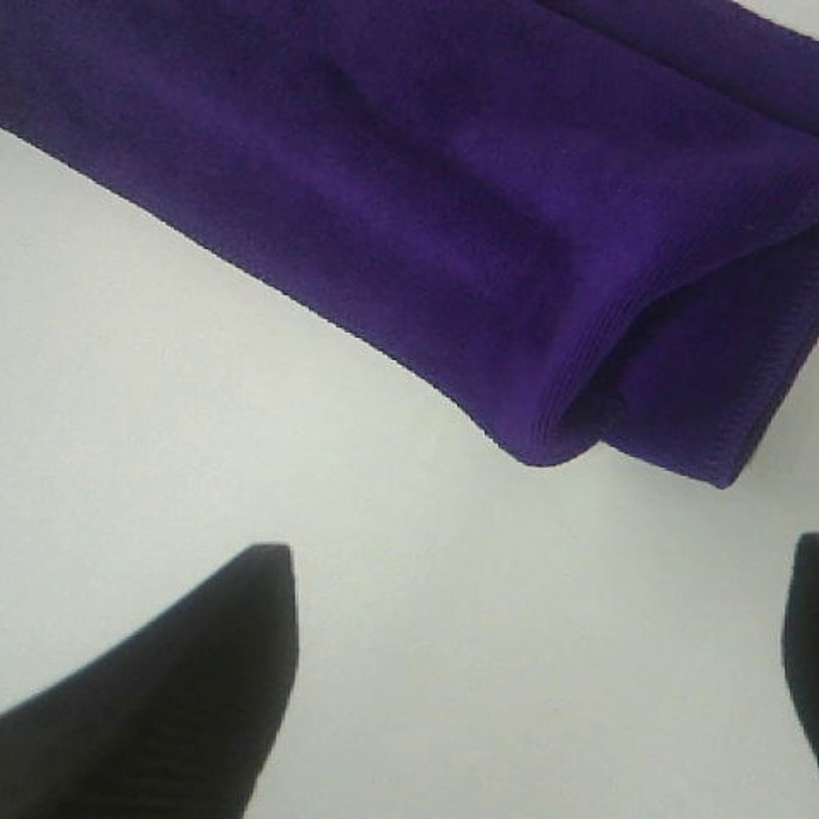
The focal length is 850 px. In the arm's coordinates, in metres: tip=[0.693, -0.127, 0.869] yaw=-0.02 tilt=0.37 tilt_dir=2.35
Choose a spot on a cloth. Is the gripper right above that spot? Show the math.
Cloth: pixel (598, 214)
Spot straight below the gripper: (639, 450)
Offset right in the image ≈ -0.011 m
Offset up in the image ≈ 0.063 m
Image right, in the arm's axes = (cos(yaw), sin(yaw)) = (cos(-0.02), sin(-0.02)) = (1.000, -0.020)
Image up, in the arm's axes = (-sin(yaw), cos(yaw)) = (0.020, 1.000)
Move = offset right * image right + offset up * image up = -0.011 * (1.000, -0.020) + 0.063 * (0.020, 1.000) = (-0.010, 0.063) m
New position = tip + move = (0.693, -0.127) + (-0.010, 0.063) = (0.683, -0.064) m
Distance to move = sqrt((-0.010)^2 + 0.063^2) = 0.064 m
Lined up (within 0.02 m)? 0.064 >= 0.02, so no
